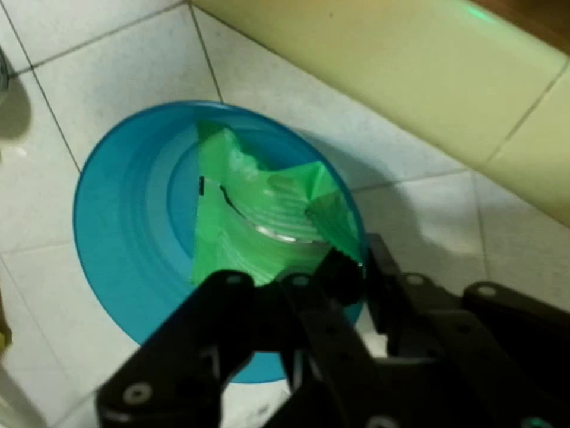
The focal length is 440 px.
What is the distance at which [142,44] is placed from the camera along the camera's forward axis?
0.712ft

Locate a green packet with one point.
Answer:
[263,220]

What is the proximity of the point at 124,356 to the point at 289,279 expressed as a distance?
244 millimetres

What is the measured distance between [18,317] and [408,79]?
13.20 inches

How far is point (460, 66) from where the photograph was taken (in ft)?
0.586

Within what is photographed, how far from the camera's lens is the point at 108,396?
0.081 m

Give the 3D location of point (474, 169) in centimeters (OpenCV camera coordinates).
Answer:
(8.4, -2.0, 19.7)

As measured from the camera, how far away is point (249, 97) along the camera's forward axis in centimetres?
21.3

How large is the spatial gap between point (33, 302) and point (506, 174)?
12.93 inches

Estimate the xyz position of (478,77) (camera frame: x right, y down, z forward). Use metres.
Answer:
(0.078, -0.055, 0.178)

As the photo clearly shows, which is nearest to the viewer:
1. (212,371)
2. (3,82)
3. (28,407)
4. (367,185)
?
(212,371)

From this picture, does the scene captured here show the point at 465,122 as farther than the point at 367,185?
No

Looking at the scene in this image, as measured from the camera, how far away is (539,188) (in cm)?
19.0

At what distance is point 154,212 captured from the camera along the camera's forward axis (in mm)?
233

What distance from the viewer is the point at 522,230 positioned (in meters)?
0.202

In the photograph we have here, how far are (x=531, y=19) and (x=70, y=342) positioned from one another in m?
0.355

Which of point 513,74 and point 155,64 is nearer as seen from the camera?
point 513,74

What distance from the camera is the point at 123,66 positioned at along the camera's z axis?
0.225m
